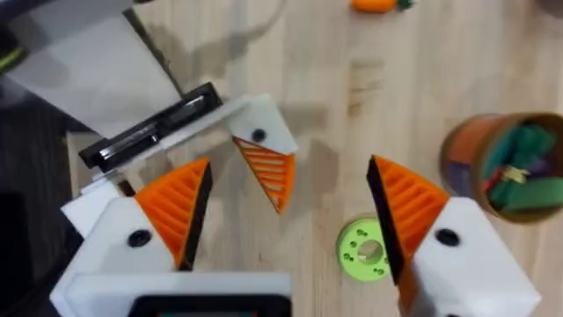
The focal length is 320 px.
(1) From where this photo was taken, how far away is the surface at (332, 21)? Report lengths in centimeters.
Solution: 41.7
(2) From where this photo was taken, how far away is the orange wedge located at (268, 173)? Report lengths in centimeters.
Solution: 26.7
(3) From where this photo was taken, how far away is the surface at (190, 102)? Report lengths in centimeters.
Solution: 22.0
(4) From where this photo was taken, how far away is the bucket located at (506, 167)? Report lengths in centimeters.
Solution: 39.5
